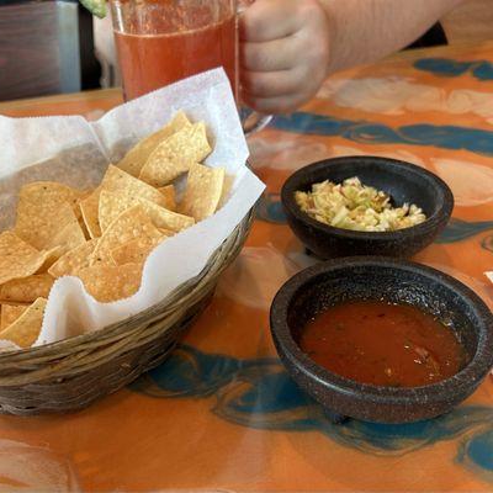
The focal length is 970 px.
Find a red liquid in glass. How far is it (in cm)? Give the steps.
Position in the image: (175, 56)
Edges: (121, 67), (236, 43)
Span in pixels = sqrt((236 - 121)**2 + (67 - 43)**2) = 117 px
Actual span ~ 8.9 cm
Distance from the camera = focal length * actual span / span in pixels = 970 * 8.9 / 117 = 73.8 cm
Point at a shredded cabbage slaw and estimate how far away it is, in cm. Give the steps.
Position in the image: (356, 207)
Edges: (295, 196), (424, 220)
Span in pixels = sqrt((424 - 295)**2 + (220 - 196)**2) = 131 px
Actual span ~ 9.3 cm
Distance from the camera = focal length * actual span / span in pixels = 970 * 9.3 / 131 = 68.9 cm
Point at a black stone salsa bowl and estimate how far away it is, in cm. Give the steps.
Position in the image: (382, 180)
Edges: (284, 208), (452, 205)
Span in pixels = sqrt((452 - 284)**2 + (208 - 205)**2) = 168 px
Actual span ~ 11.7 cm
Distance from the camera = focal length * actual span / span in pixels = 970 * 11.7 / 168 = 67.6 cm
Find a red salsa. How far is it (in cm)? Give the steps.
Position in the image: (382, 344)
Edges: (302, 333), (465, 356)
Span in pixels = sqrt((465 - 302)**2 + (356 - 333)**2) = 165 px
Actual span ~ 9.7 cm
Distance from the camera = focal length * actual span / span in pixels = 970 * 9.7 / 165 = 57.0 cm
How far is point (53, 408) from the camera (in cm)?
57.7
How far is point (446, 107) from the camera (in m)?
0.89
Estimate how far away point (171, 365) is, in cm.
61.4
